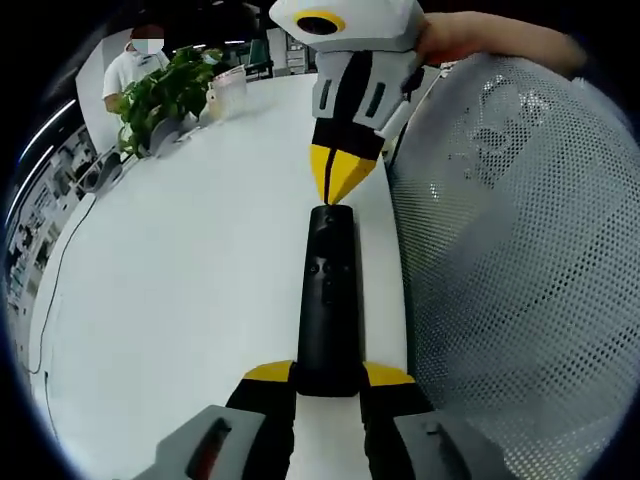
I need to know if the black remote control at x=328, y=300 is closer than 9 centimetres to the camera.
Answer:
no
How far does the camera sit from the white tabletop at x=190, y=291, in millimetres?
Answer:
154 millimetres, roughly.
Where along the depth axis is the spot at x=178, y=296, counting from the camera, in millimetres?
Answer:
It's roughly 150 millimetres from the lens.
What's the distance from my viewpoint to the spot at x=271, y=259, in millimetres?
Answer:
About 171 millimetres from the camera.
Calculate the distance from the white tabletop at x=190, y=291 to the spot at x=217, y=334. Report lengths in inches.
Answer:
approx 2.0 inches
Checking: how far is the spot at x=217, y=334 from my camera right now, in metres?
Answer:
It's about 0.135 metres away.
